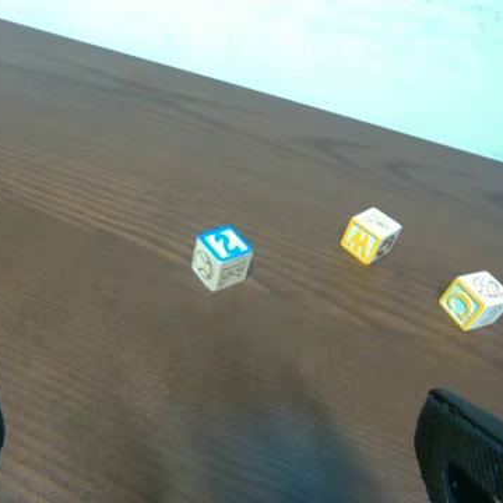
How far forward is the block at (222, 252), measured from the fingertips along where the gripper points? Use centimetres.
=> About 20.1 cm
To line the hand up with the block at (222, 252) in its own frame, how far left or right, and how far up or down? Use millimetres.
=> Right by 11 mm / down by 61 mm
